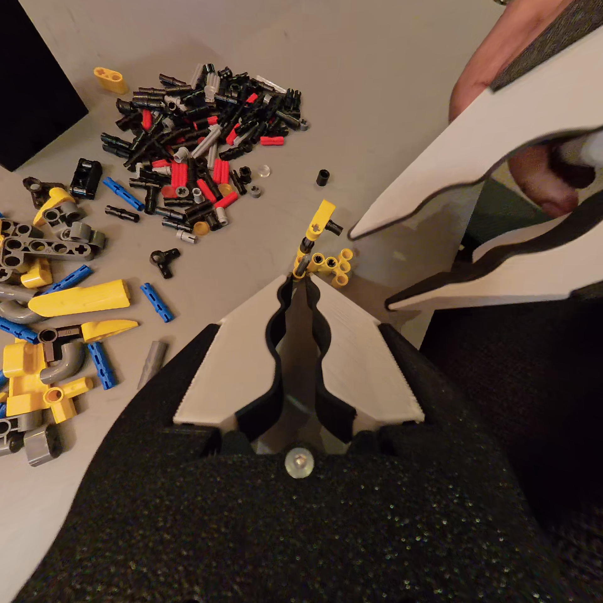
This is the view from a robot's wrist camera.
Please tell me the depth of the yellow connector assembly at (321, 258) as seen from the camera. The camera is 14.7 cm from the yellow connector assembly at (321, 258).
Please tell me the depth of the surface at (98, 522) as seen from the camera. The camera is 4.7 cm from the surface at (98, 522).
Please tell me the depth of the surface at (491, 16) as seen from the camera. The camera is 26.1 cm from the surface at (491, 16).
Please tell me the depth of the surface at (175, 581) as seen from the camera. The camera is 3.8 cm from the surface at (175, 581).
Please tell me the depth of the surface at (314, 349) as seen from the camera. The camera is 15.0 cm from the surface at (314, 349).
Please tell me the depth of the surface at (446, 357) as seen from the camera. The camera is 17.3 cm from the surface at (446, 357).
